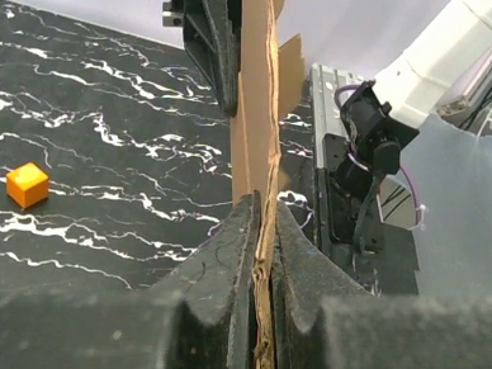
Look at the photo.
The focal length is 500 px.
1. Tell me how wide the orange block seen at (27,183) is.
4.1 cm.
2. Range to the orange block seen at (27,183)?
48.9 cm.
